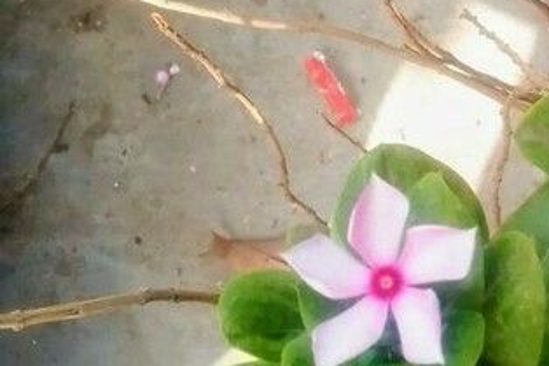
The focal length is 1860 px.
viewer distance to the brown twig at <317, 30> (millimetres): 541
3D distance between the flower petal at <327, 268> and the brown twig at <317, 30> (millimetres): 154
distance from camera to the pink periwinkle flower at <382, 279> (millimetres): 399
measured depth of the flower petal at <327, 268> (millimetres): 396
